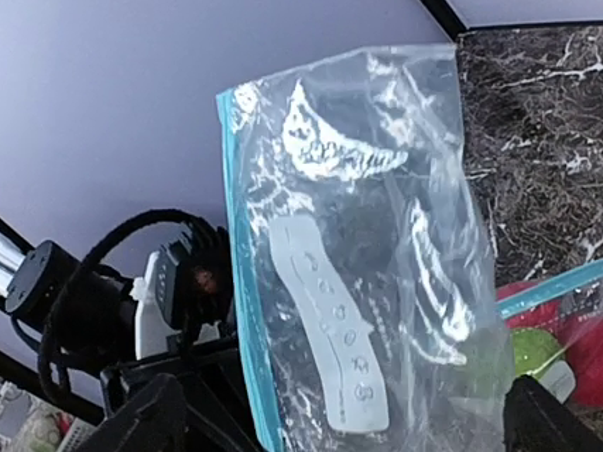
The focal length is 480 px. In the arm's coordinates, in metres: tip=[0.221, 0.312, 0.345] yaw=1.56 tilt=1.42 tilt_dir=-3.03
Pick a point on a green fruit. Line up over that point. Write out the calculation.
Green fruit: pixel (537, 349)
Going straight down, the gripper lands: below the picture
Gap right in the picture ≈ -0.013 m
Gap up in the picture ≈ 0.111 m
Picture right, in the arm's axes = (cos(yaw), sin(yaw)) = (cos(1.56), sin(1.56)) = (0.011, 1.000)
Picture up, in the arm's axes = (-sin(yaw), cos(yaw)) = (-1.000, 0.011)
Move = gap right · picture right + gap up · picture up = -0.013 · (0.011, 1.000) + 0.111 · (-1.000, 0.011) = (-0.111, -0.012) m
New position = tip + move = (0.221, 0.312) + (-0.111, -0.012) = (0.110, 0.300) m
Length of the move = √((-0.111)² + (-0.012)²) = 0.112 m
Lined up before the move (within 0.02 m)? 0.112 ≥ 0.02, so no
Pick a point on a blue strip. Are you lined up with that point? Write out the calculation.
Blue strip: pixel (588, 274)
Going straight down, the gripper lands: below the picture
Gap right in the picture ≈ 0.040 m
Gap up in the picture ≈ 0.128 m
Picture right, in the arm's axes = (cos(yaw), sin(yaw)) = (cos(1.56), sin(1.56)) = (0.011, 1.000)
Picture up, in the arm's axes = (-sin(yaw), cos(yaw)) = (-1.000, 0.011)
Move = gap right · picture right + gap up · picture up = 0.040 · (0.011, 1.000) + 0.128 · (-1.000, 0.011) = (-0.128, 0.041) m
New position = tip + move = (0.221, 0.312) + (-0.128, 0.041) = (0.093, 0.353) m
Length of the move = √((-0.128)² + 0.041²) = 0.134 m
Lined up (within 0.02 m)? 0.134 ≥ 0.02, so no
